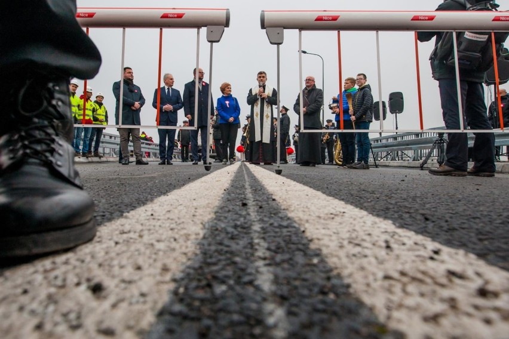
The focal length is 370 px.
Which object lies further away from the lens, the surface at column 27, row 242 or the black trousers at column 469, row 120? the black trousers at column 469, row 120
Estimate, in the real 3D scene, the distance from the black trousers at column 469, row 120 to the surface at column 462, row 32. 0.92 m
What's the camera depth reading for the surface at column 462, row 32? 3.83 m
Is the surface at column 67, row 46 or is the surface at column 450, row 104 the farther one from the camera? the surface at column 450, row 104
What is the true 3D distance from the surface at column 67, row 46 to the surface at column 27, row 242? 1.06 m
